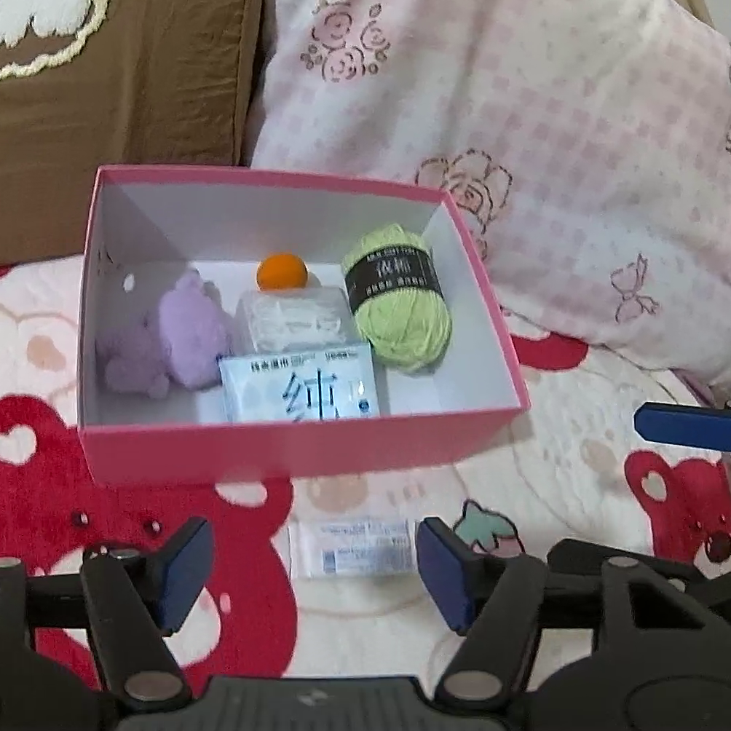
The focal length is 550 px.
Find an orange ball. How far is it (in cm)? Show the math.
Location: (282, 273)
Edges: (257, 273), (306, 269)
Size in the image = √((306 - 257)² + (273 - 269)²) = 49 px
Physical size ≈ 4.1 cm
Distance from the camera = focal length · physical size / size in the image = 550 · 4.1 / 49 = 46.0 cm
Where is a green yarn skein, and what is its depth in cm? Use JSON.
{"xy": [399, 298], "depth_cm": 40.6}
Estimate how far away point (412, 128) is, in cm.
40.4
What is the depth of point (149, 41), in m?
0.32
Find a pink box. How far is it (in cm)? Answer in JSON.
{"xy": [304, 448], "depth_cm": 33.4}
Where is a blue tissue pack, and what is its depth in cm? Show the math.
Location: (301, 389)
Edges: (223, 395), (375, 378)
Size in the image = √((375 - 223)² + (395 - 378)²) = 153 px
Physical size ≈ 11.3 cm
Distance from the camera = focal length · physical size / size in the image = 550 · 11.3 / 153 = 40.6 cm
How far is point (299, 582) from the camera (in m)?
0.36
